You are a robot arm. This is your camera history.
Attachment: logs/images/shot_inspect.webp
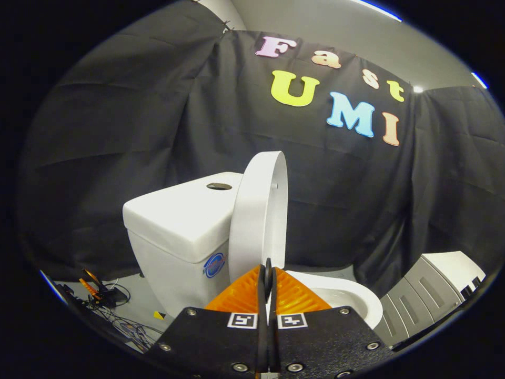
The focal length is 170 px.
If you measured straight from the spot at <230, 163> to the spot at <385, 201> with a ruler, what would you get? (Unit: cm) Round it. approx. 109 cm
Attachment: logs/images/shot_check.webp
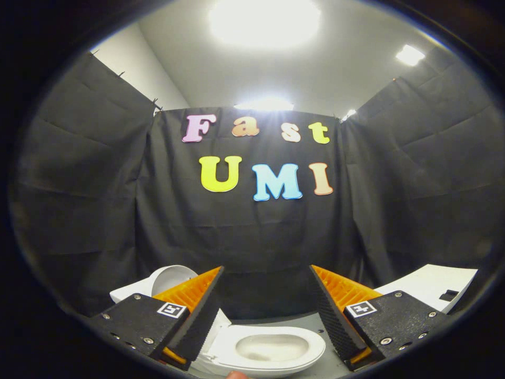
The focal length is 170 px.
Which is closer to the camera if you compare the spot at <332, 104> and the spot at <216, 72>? the spot at <216, 72>
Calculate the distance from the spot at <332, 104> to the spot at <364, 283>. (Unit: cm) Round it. approx. 357 cm
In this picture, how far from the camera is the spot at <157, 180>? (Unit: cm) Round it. approx. 118 cm
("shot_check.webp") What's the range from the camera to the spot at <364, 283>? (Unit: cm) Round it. approx. 80 cm
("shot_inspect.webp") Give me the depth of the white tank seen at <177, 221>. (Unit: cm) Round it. approx. 17 cm
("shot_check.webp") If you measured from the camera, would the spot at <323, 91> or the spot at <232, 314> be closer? the spot at <232, 314>
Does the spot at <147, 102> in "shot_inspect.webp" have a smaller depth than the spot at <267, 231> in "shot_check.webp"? yes
